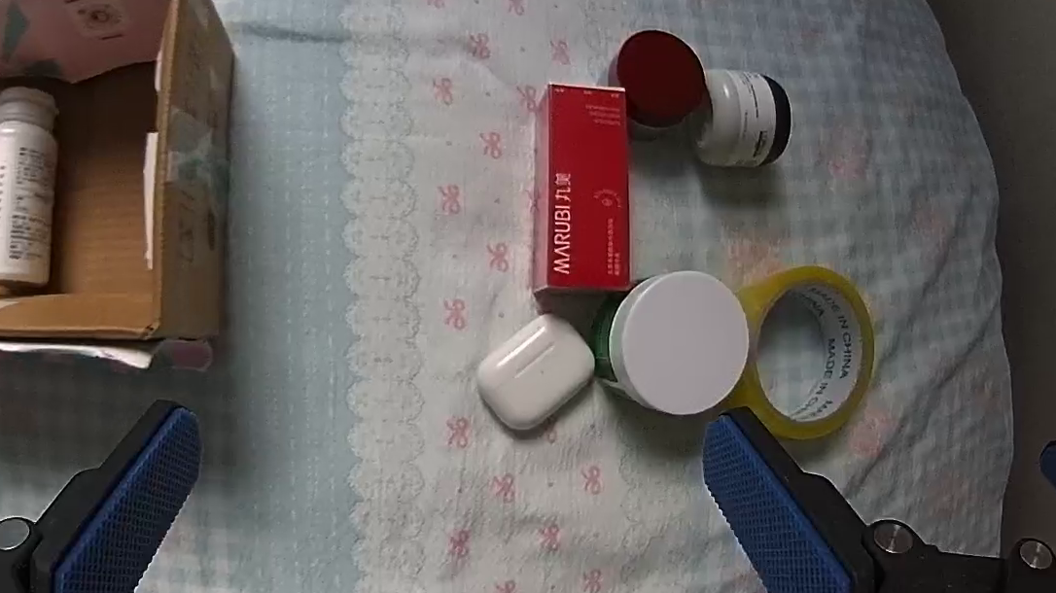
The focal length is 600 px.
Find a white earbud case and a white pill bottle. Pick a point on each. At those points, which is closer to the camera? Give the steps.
White earbud case: at (538, 374), depth: about 30.2 cm
White pill bottle: at (12, 188), depth: about 26.1 cm
Depths: 26.1 < 30.2
Answer: white pill bottle
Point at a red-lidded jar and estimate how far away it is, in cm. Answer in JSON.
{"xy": [659, 77], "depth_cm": 31.5}
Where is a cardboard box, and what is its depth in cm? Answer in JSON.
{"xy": [191, 151], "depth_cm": 25.0}
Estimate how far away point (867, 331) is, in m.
0.287
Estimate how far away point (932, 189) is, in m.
0.353
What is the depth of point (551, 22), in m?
0.357
